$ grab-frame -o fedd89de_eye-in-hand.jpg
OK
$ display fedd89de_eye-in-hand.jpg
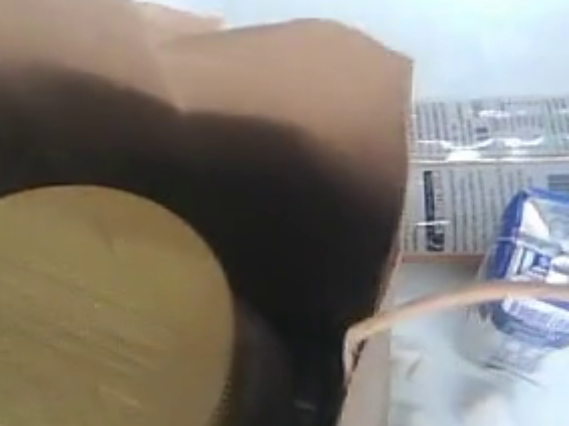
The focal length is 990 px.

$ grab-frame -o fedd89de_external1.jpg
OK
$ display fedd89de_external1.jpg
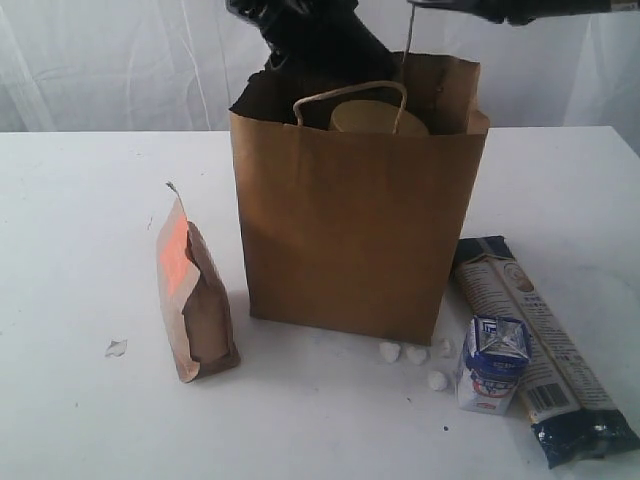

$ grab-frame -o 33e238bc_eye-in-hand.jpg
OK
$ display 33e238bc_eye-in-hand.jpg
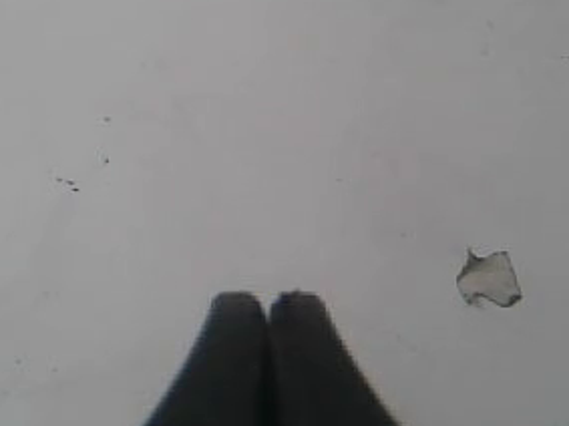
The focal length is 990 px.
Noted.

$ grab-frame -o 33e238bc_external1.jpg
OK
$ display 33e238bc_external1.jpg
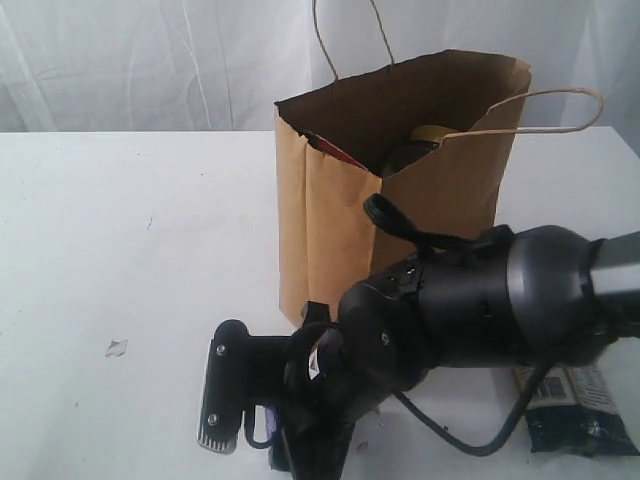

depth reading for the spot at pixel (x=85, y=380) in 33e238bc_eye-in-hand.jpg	10.6 inches
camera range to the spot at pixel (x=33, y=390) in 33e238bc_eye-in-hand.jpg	10.5 inches
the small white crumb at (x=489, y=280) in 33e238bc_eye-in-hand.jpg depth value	12.4 inches
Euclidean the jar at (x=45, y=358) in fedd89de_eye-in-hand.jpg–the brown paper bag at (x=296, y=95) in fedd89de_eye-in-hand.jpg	3.5 inches
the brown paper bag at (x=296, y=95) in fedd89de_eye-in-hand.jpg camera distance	10.0 inches
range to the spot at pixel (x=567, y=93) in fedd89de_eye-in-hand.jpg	21.0 inches
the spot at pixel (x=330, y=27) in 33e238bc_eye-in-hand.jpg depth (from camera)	14.8 inches
